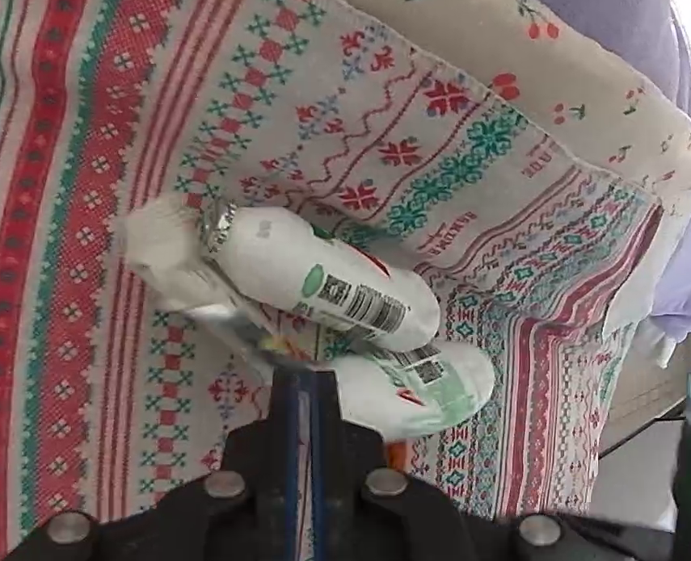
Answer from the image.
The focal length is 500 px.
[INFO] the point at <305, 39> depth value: 5.8 inches
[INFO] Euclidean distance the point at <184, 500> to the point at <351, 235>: 6.3 inches
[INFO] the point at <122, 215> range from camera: 6.9 inches
